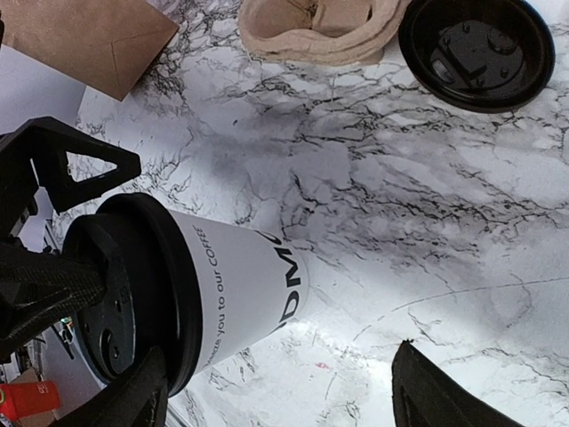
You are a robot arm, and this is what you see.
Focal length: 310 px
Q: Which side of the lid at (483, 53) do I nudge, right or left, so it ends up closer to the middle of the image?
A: right
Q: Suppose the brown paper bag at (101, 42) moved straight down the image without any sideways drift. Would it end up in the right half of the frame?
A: no
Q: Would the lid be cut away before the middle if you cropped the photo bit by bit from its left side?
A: no
